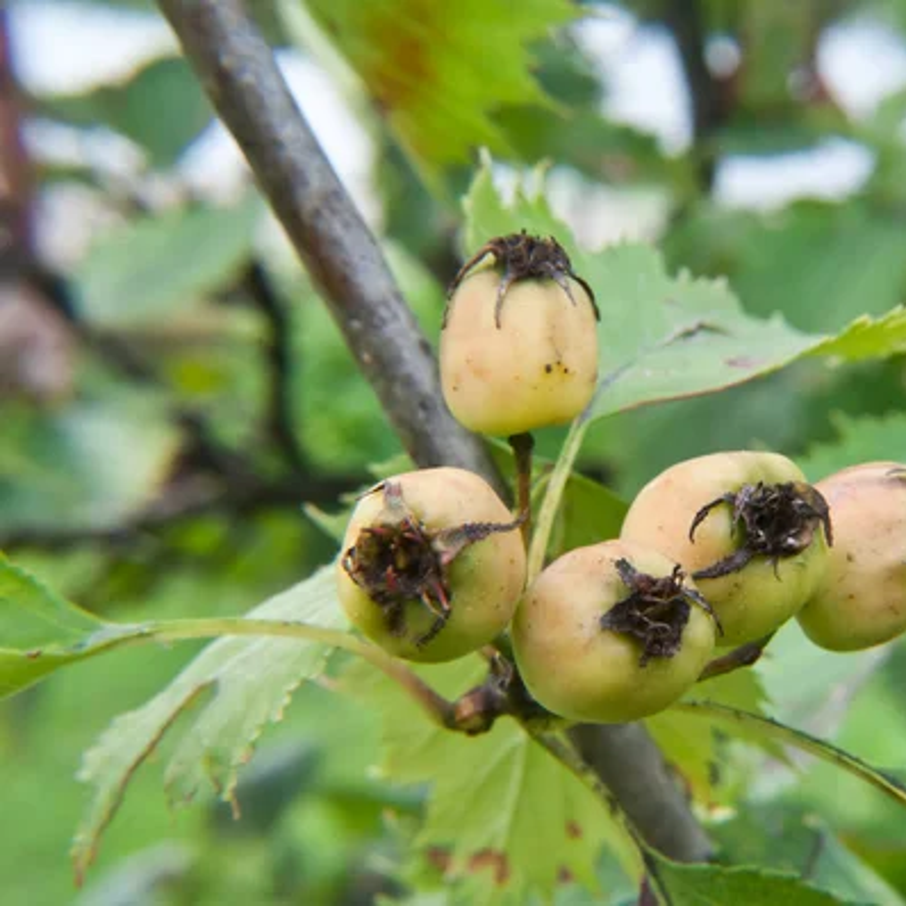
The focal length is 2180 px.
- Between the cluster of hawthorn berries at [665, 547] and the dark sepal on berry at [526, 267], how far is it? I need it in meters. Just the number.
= 0.024
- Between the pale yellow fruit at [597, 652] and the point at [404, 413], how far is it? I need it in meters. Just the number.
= 0.034
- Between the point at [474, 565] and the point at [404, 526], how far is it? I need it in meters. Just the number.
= 0.006
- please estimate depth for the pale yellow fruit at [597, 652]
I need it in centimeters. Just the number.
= 15.0
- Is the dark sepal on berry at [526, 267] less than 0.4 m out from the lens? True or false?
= True
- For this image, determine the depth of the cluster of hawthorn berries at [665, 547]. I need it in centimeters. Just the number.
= 15.6
